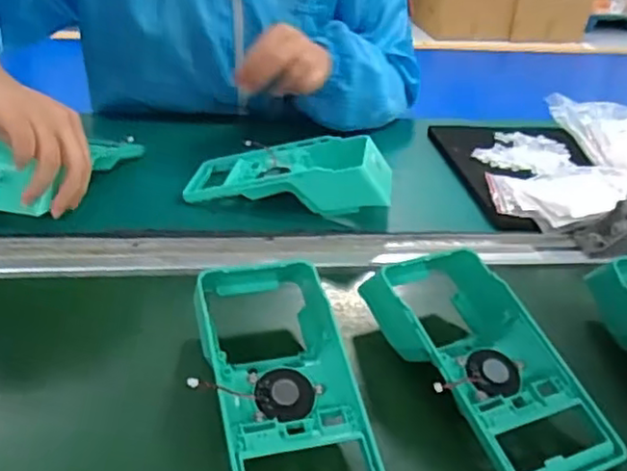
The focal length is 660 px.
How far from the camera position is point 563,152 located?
2.428ft

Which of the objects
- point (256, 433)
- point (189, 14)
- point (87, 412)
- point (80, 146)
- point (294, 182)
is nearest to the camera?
point (256, 433)

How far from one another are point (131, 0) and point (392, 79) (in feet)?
1.00

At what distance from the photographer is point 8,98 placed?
0.49 metres

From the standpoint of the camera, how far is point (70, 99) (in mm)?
874

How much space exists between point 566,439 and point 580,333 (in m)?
0.13

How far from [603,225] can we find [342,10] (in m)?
0.38

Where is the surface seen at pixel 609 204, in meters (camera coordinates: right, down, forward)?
(0.267, -0.028, 0.599)

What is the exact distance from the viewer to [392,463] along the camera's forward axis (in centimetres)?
37.9

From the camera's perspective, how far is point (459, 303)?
0.49 metres

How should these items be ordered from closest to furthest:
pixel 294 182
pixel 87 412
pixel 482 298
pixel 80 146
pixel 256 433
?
pixel 256 433, pixel 87 412, pixel 482 298, pixel 80 146, pixel 294 182

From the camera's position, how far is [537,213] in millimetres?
607

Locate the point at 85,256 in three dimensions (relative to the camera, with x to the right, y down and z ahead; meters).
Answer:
(-0.183, 0.017, 0.525)

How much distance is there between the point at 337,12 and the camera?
2.540ft

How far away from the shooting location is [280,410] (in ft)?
1.25

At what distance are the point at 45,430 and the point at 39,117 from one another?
24.0 cm

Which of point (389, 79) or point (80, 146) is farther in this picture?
point (389, 79)

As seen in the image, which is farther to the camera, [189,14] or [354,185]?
[189,14]

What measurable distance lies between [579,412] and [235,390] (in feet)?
0.69

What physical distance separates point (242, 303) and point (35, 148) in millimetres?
197

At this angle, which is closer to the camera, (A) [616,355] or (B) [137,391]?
(B) [137,391]

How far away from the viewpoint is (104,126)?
2.651 ft

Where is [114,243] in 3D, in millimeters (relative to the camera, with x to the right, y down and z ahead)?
(-165, 6, 544)
